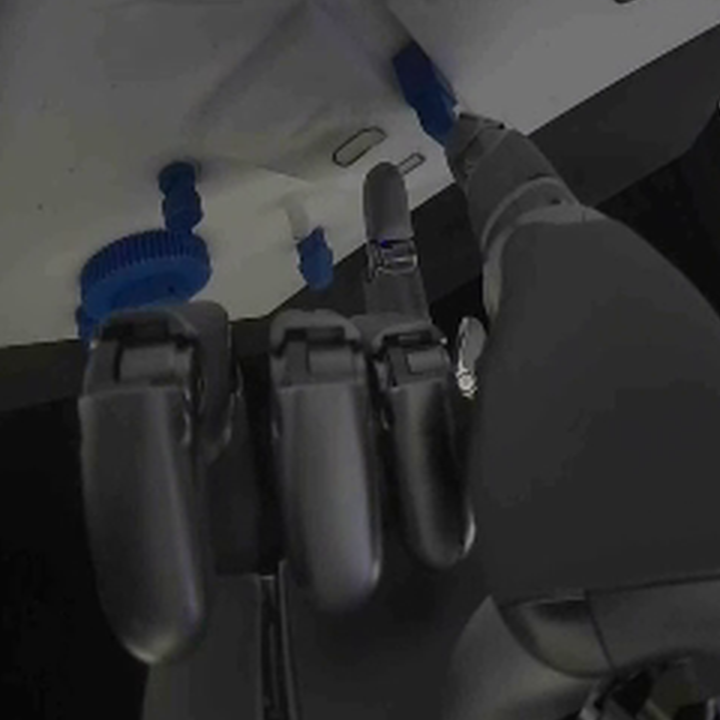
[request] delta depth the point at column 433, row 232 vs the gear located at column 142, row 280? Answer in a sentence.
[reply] The point at column 433, row 232 sits 16.9 centimeters further back.
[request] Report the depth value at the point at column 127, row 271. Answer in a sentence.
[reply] That's 15.4 centimeters.
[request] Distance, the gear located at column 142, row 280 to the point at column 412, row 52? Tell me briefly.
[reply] Estimated: 13.0 centimeters.
